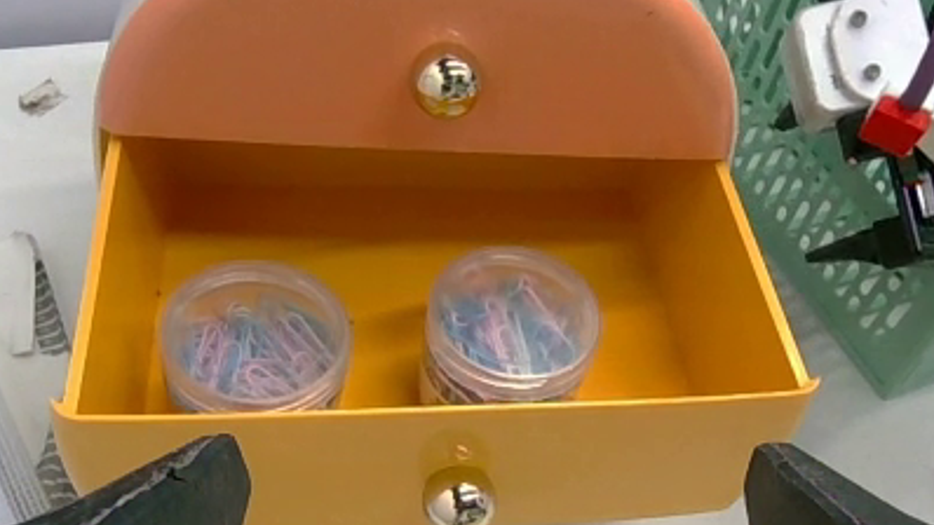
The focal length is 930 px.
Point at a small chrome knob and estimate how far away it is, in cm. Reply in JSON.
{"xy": [451, 80], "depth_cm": 28.2}
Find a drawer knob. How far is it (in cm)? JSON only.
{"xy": [461, 495], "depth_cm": 28.0}
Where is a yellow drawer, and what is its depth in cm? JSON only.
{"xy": [247, 198], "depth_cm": 38.7}
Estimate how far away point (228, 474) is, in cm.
14.6
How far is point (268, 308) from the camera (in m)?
0.31
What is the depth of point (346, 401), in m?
0.34
